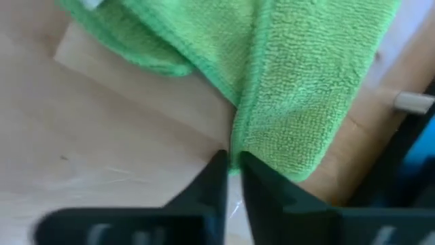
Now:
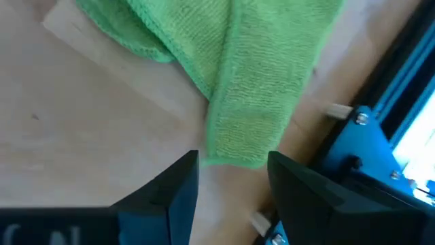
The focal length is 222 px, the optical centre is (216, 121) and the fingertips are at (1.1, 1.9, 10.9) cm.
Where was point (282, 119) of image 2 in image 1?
[327, 122]
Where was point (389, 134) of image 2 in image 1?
out of view
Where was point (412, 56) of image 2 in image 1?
out of view
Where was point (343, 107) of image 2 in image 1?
[419, 96]
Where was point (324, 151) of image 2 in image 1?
[400, 152]
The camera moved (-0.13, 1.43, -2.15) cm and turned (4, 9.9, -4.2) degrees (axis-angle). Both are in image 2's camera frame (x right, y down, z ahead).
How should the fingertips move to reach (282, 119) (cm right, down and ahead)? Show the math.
Match in image 1: (327, 122)
Lens distortion: small
Without the rotation = (327, 122) rotated by (-4, -9.9, 4.2) degrees = (282, 143)
Parallax in y = 143 - 119 = 24 px
Pixels from centre = 143 - 121 = 22 px
Depth = (focal length * move down - pixels from centre * move ahead) / parallax = (222 * 1.43 - 22 * (-2.15)) / 24 = (317.46 - (-47.3)) / 24 = 364.76 / 24 = 15.2 cm
Right of the camera = (x - centre x) * depth / focal length = (282 - 216) * 15.2 / 222 = 4.5 cm
Down from the camera = (y - centre y) * depth / focal length = (119 - 121) * 15.2 / 222 = -0.1 cm
Offset = (right, down, depth) - fingertips = (4.5, -0.1, 15.2) - (1.1, 1.9, 10.9) = (3.4, -2.0, 4.3) cm
Between the fingers? no
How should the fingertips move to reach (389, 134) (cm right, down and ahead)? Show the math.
Match in image 1: out of view, so can't triangulate
Estimated depth ≈ 20.2 cm
Right of the camera ≈ 16.0 cm
Down from the camera ≈ 1.2 cm
Offset = (right, down, depth) - fingertips = (16.0, 1.2, 20.2) - (1.1, 1.9, 10.9) = (14.9, -0.7, 9.3) cm
Between the fingers? no
